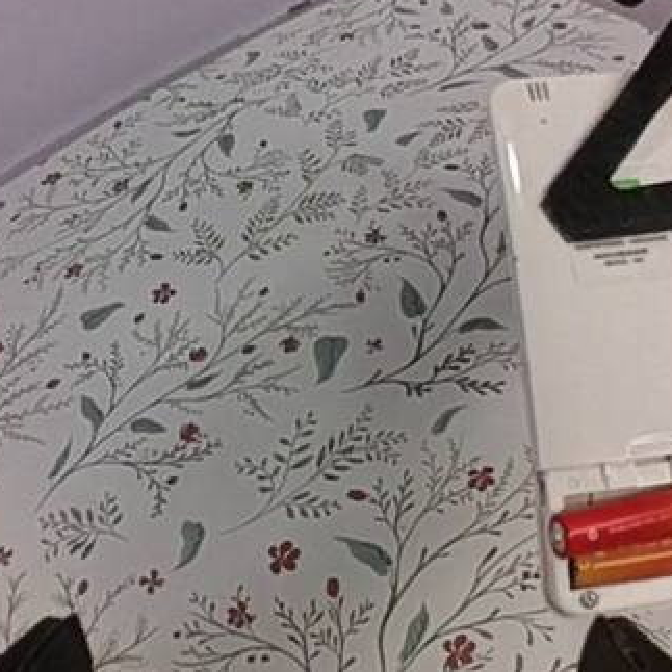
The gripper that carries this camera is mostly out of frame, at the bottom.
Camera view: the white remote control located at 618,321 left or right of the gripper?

Right.

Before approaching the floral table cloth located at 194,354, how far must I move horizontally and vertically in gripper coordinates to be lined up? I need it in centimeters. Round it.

Left 8 centimetres / down 12 centimetres.

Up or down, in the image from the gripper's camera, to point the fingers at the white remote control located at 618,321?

Up.

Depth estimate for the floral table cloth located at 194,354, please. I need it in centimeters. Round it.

~42 centimetres.

